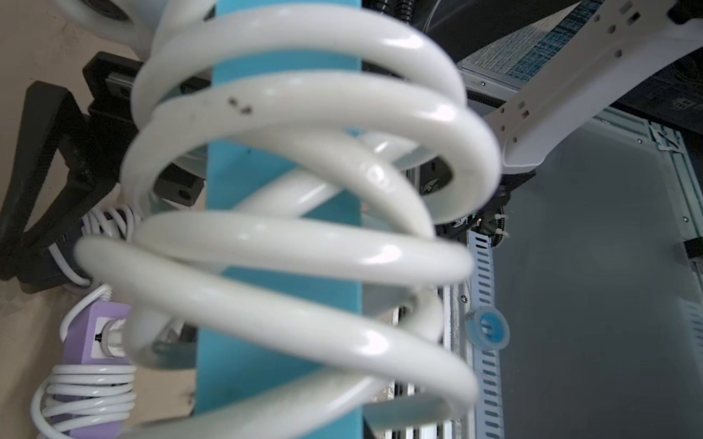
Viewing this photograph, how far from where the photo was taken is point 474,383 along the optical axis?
0.08 metres

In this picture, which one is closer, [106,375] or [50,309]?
[106,375]

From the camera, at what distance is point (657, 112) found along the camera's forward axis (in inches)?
34.01

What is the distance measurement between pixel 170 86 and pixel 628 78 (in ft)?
1.30

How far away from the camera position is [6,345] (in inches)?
11.86

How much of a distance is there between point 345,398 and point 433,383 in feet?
0.06

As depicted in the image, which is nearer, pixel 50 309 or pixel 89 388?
pixel 89 388

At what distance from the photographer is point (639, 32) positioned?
0.32 meters

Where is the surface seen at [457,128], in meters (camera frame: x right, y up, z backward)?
(0.017, 0.014, -0.065)

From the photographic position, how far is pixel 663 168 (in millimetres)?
823

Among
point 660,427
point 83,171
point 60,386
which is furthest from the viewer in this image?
point 660,427

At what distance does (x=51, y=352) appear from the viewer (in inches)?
12.45

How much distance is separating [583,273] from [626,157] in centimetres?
28.6

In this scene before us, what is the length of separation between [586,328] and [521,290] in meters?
0.11

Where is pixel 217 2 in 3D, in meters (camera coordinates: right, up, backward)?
(-0.028, 0.042, -0.070)

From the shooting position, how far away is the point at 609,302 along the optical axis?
63.9cm

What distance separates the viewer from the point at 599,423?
0.55 meters

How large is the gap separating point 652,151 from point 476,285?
53.0 centimetres

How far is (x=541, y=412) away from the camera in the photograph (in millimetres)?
522

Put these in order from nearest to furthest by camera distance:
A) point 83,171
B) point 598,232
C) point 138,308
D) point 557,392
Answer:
point 138,308 → point 83,171 → point 557,392 → point 598,232

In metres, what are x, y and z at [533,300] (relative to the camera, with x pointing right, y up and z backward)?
(0.246, -0.106, -0.583)

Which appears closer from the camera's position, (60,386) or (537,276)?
(60,386)

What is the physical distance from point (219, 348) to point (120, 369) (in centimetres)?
29.4
